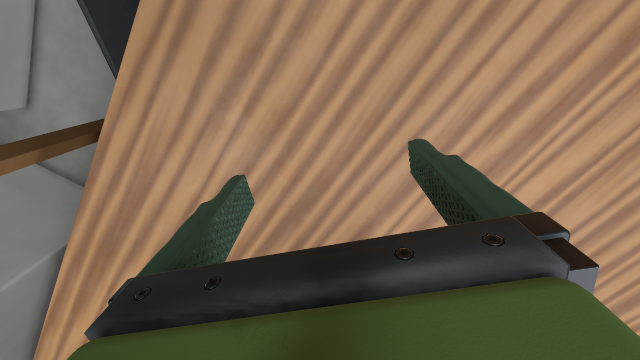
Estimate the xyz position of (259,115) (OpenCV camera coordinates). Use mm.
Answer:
(-95, -101, 424)

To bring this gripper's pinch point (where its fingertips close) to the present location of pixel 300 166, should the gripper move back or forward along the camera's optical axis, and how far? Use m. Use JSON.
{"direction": "forward", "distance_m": 0.271}

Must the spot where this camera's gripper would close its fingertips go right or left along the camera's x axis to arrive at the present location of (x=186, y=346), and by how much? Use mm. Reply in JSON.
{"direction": "left", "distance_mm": 32}

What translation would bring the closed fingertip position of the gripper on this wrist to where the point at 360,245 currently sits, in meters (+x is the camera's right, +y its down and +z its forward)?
(0.006, 0.022, -0.113)

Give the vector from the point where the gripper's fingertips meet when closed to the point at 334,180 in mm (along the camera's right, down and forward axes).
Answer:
(20, 5, 279)

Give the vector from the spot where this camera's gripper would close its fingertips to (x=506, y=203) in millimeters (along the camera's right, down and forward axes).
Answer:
(59, 12, -93)

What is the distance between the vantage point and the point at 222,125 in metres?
0.43

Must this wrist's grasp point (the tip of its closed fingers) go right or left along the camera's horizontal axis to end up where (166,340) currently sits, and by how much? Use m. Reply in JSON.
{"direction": "left", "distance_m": 0.037}

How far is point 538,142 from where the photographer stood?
42.7 centimetres

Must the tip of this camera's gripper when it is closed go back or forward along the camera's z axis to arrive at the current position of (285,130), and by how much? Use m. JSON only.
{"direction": "forward", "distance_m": 0.247}

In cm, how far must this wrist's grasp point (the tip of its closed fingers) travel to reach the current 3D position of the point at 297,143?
26.4

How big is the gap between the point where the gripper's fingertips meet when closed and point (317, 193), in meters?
0.29

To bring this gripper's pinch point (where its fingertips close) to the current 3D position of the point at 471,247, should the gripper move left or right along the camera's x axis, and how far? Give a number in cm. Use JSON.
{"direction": "right", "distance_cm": 3.1}

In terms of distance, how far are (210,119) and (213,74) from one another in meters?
0.07

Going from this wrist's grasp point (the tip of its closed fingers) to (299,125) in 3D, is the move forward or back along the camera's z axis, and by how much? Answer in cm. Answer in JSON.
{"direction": "forward", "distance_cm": 24.3}

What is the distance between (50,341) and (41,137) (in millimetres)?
494

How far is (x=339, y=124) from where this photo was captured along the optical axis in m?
0.43

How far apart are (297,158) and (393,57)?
0.21 meters

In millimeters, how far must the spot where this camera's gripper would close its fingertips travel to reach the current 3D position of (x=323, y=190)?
288

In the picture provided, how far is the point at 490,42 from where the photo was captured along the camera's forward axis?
0.37 meters
